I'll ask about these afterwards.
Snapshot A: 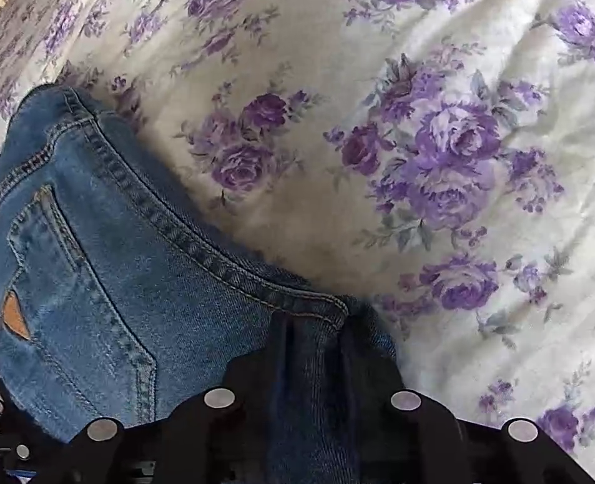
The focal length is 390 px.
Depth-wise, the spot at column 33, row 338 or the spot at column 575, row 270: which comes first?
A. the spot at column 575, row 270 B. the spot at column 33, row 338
A
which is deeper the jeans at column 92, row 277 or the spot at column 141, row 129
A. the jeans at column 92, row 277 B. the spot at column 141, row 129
B
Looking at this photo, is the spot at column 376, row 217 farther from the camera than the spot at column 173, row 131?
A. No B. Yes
A
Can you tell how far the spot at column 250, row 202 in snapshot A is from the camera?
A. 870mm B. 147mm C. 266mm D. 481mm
B
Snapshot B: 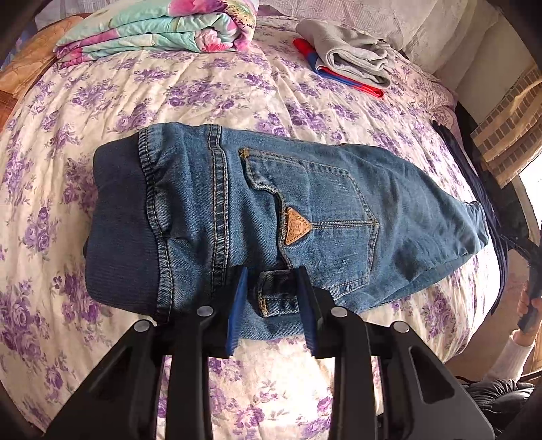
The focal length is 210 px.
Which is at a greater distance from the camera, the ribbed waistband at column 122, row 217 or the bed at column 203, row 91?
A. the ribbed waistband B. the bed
B
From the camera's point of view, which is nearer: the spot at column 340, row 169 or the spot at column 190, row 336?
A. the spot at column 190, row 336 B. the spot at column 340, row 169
A
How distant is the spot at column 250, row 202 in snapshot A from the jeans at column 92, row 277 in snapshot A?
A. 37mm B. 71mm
B
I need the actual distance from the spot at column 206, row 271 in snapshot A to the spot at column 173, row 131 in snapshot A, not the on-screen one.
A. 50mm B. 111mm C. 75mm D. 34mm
C
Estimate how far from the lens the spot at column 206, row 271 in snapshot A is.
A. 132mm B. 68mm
A
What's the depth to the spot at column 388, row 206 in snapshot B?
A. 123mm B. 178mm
B
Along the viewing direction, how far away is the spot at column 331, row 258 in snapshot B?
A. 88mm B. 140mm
B
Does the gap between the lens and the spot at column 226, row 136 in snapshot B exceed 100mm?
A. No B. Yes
B
